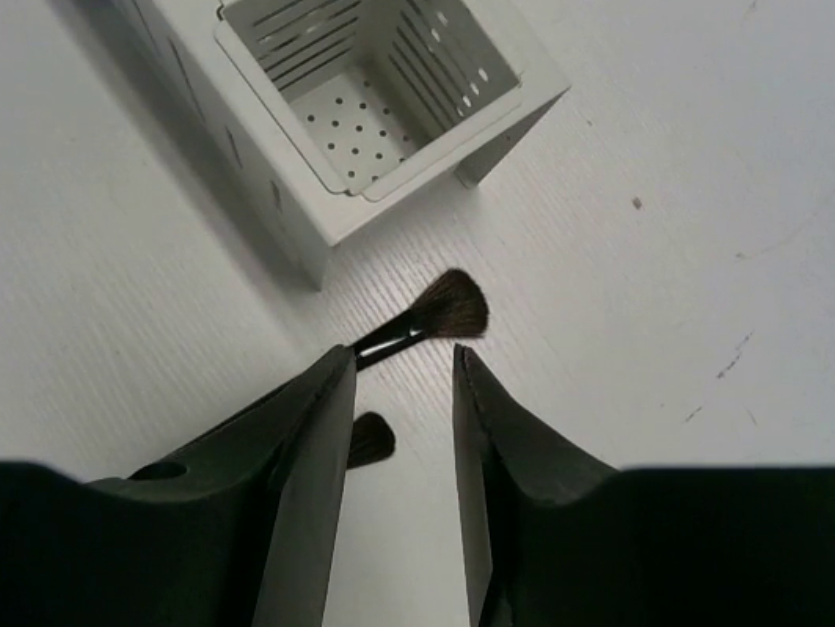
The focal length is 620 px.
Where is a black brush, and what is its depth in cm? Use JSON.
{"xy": [374, 442], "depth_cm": 31.7}
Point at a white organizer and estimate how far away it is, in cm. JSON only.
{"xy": [342, 44], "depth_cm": 28.7}
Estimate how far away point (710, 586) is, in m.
0.030
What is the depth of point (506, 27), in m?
0.219
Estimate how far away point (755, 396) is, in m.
0.367
